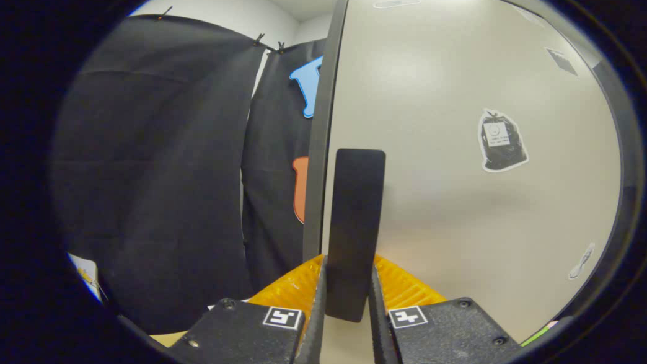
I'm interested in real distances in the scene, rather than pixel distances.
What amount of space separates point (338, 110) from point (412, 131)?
60 mm

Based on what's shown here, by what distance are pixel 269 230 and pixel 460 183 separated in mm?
681

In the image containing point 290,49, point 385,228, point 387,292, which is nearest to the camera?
point 387,292

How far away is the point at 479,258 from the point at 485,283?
0.092 feet

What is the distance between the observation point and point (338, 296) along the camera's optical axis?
0.115 meters

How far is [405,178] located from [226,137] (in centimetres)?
67.4

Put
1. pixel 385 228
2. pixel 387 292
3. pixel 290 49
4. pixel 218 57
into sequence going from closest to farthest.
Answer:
pixel 387 292 → pixel 385 228 → pixel 218 57 → pixel 290 49

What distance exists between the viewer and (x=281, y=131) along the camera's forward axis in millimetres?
674

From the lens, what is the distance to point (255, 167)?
0.690 m

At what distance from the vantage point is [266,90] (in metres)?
0.704

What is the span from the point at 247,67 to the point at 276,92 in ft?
0.647

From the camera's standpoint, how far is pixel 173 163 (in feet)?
1.543

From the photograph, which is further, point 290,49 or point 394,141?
point 290,49

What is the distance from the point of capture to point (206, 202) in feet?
1.900

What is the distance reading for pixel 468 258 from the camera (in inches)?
3.93

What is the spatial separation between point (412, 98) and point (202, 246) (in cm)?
72.0

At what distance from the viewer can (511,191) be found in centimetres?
8.7

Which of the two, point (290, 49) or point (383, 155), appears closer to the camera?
point (383, 155)

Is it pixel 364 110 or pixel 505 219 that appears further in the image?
pixel 364 110

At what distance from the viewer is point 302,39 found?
1.285 metres

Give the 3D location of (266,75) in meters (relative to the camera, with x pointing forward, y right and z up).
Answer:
(0.713, -0.258, 0.511)

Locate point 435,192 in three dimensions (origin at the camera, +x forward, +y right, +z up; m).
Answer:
(0.113, 0.072, -0.008)

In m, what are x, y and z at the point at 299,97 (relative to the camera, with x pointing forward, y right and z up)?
(0.653, -0.095, 0.345)
